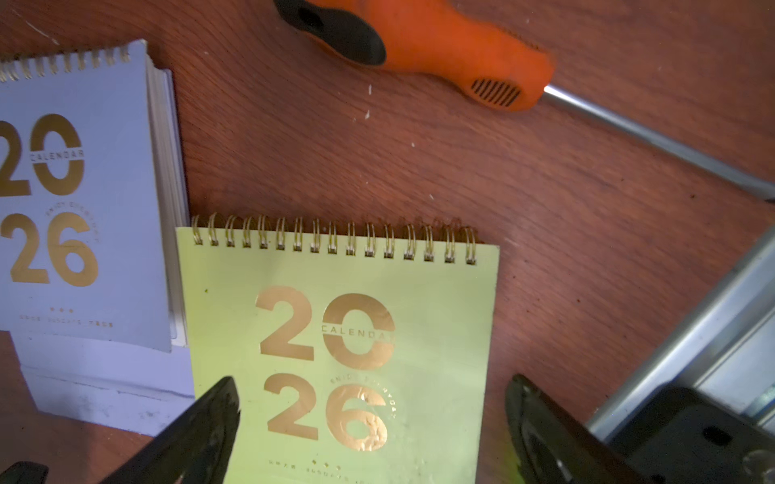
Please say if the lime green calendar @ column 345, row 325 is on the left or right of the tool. left
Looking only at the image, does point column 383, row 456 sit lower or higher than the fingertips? lower
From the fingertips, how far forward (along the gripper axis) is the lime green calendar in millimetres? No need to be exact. 32
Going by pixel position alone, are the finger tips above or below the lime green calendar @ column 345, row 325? below
